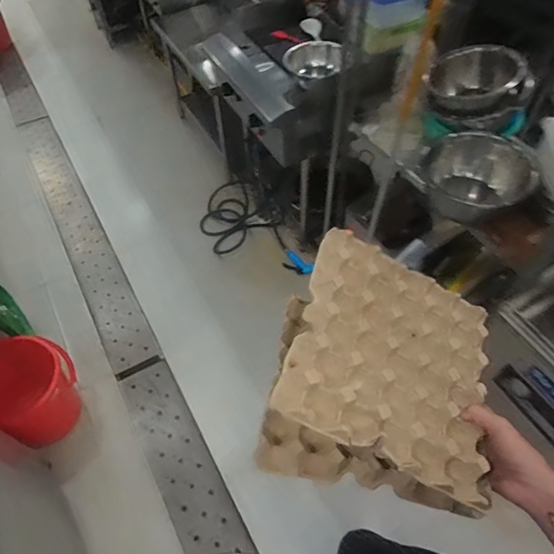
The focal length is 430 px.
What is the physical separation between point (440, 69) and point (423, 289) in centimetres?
91.5

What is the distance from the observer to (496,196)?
48.61 inches

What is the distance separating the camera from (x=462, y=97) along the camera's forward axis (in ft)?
4.097

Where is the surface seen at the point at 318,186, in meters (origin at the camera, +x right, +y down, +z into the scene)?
(0.164, -0.363, 1.737)

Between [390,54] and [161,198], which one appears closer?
[390,54]

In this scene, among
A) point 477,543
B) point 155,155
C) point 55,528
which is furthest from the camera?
point 155,155

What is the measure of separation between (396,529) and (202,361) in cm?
89.6

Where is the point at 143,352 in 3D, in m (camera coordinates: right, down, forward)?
(-0.545, 0.309, 1.770)

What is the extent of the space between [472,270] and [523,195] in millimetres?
372

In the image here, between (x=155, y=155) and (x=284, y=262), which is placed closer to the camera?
(x=284, y=262)

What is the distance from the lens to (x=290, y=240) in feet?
6.623

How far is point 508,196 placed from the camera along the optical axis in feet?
3.972

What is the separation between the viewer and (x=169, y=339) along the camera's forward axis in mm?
1798

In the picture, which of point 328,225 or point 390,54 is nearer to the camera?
point 390,54

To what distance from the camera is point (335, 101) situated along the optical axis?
1.415 m

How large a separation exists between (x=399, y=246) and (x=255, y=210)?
0.762 metres

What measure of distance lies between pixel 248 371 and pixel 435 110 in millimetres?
1142

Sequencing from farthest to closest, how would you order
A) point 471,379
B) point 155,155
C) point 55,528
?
1. point 155,155
2. point 55,528
3. point 471,379

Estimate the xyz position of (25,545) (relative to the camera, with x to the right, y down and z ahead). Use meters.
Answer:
(-0.717, 0.765, 1.239)

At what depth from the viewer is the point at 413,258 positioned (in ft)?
4.870

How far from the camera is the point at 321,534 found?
51.88 inches

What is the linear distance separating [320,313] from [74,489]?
1.317m

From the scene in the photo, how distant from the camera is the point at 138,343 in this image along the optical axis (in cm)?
178.8
